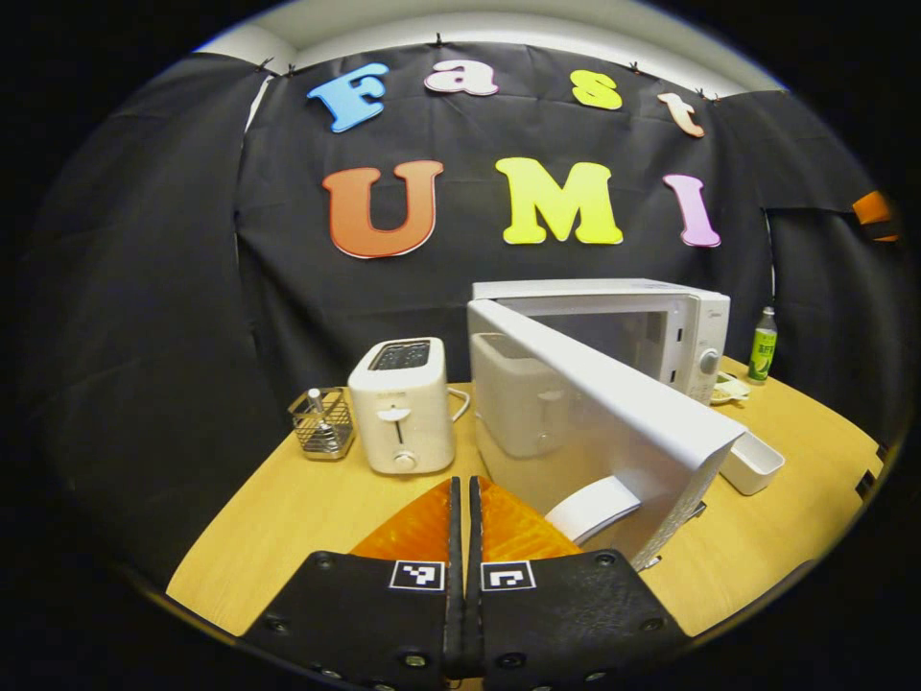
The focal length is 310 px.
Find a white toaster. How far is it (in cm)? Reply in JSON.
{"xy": [400, 404], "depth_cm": 33.9}
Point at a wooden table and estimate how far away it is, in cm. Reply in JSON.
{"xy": [295, 518], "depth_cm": 27.1}
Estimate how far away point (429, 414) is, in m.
0.35
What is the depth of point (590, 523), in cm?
9.4
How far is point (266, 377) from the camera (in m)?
0.68
